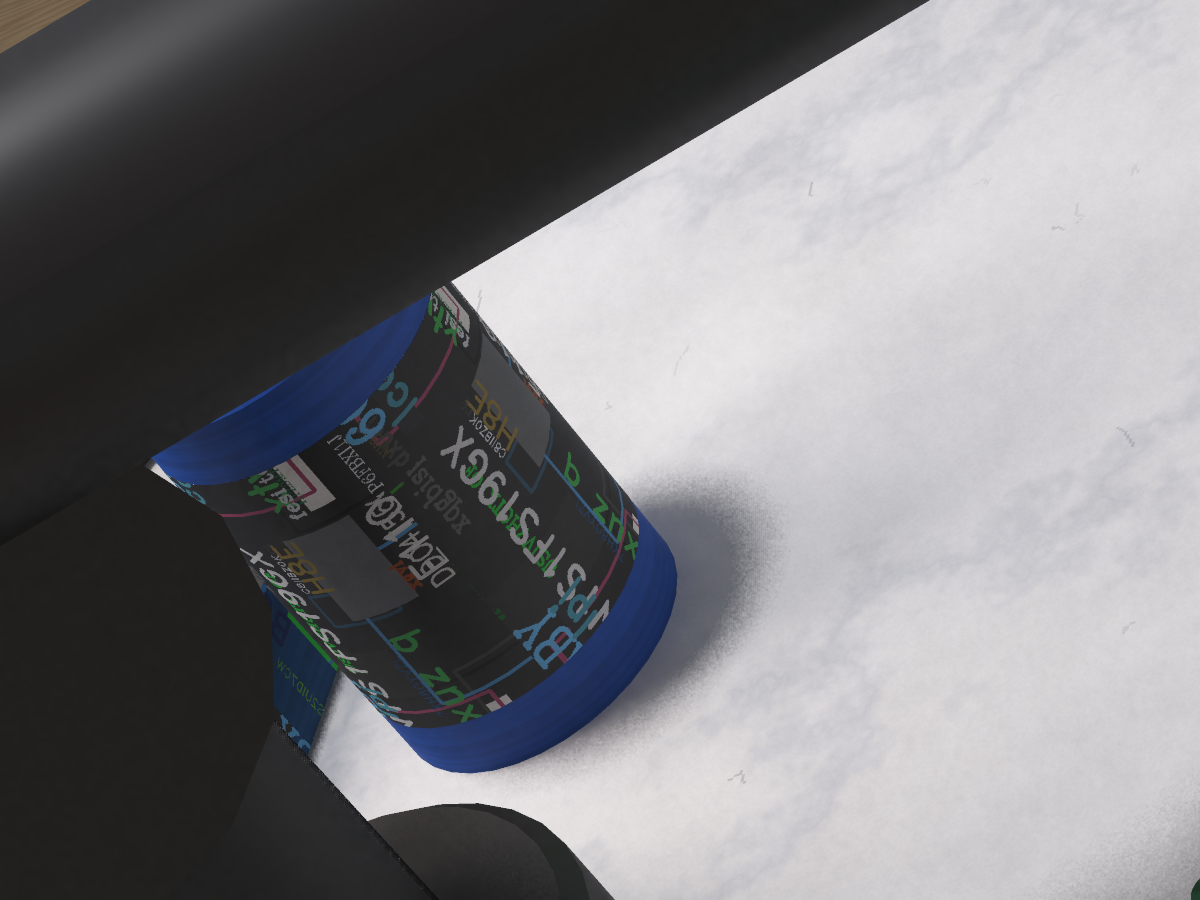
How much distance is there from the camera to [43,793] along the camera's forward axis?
0.850 metres

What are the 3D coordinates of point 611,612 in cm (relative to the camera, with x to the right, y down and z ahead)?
(0.2, 3.3, 102.7)

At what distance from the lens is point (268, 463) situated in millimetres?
986

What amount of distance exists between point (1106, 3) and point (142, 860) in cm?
35.1

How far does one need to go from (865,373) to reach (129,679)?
0.255 meters

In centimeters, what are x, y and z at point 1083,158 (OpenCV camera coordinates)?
(10.2, -6.2, 107.0)

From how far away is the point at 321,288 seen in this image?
0.794m

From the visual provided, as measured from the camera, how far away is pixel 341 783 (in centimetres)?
106.7

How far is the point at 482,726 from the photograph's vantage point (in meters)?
1.029

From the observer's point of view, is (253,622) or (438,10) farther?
(253,622)

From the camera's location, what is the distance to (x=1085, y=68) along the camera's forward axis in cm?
109.4

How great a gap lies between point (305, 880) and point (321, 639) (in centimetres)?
13.1

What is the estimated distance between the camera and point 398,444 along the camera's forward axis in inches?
38.97

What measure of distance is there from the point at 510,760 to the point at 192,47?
0.928 feet

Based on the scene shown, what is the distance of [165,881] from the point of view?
2.843ft

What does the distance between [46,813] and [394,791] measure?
209 mm

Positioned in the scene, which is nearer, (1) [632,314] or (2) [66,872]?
(2) [66,872]

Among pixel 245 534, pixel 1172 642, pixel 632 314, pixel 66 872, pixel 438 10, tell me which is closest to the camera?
pixel 438 10

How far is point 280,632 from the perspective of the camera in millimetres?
1082

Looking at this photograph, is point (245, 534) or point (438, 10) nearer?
point (438, 10)

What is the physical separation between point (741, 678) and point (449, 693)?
0.060 m

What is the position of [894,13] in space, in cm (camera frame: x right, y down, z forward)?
(4.7, -7.0, 80.6)

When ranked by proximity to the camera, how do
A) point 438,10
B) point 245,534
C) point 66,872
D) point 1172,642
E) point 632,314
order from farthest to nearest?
point 632,314, point 245,534, point 1172,642, point 66,872, point 438,10
